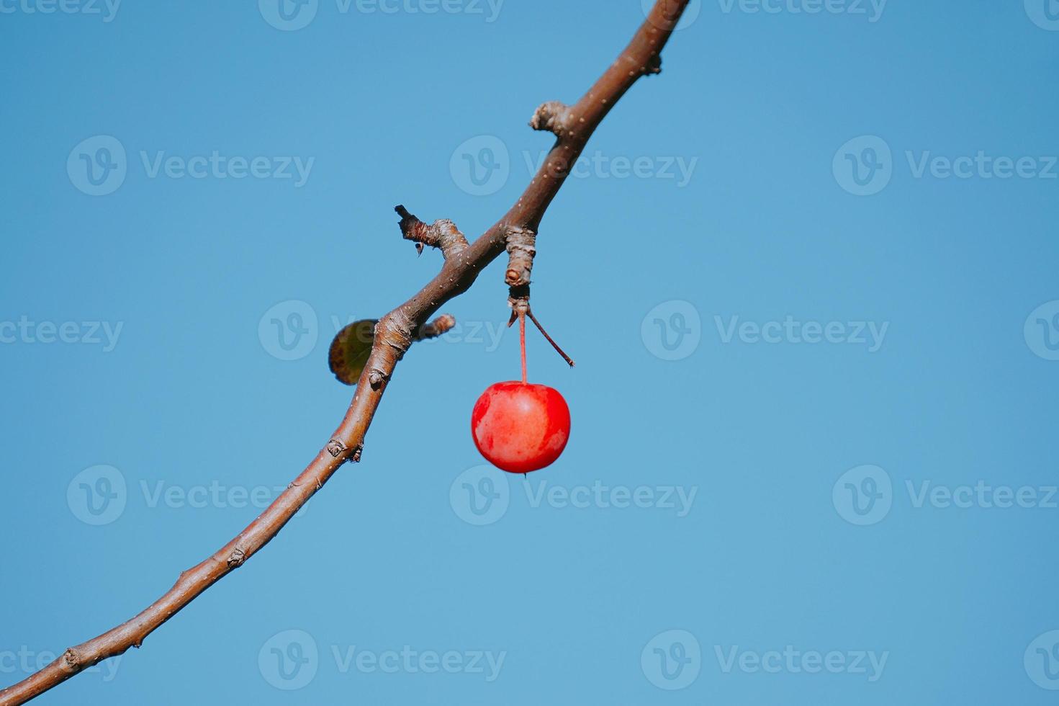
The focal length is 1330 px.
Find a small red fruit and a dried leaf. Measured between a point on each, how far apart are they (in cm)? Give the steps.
Small red fruit: pixel (520, 426), depth: about 29.6 cm
Dried leaf: pixel (352, 350), depth: about 31.1 cm
Gap in the image plane: about 4.3 cm
Depth gap = 31.1 - 29.6 = 1.5 cm
Total distance = sqrt(gap in the image plane^2 + depth gap^2) = sqrt(4.3^2 + 1.5^2) = 4.6 cm
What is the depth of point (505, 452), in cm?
29.7
